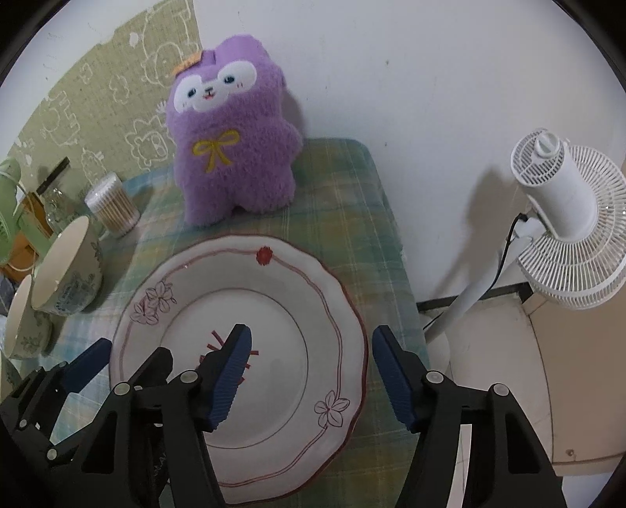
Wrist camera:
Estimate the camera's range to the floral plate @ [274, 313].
Around 0.159 m.

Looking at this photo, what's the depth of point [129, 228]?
It's about 0.253 m away.

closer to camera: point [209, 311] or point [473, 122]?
Point [209, 311] is closer to the camera.

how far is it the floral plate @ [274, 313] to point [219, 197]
The distance is about 0.122 m.

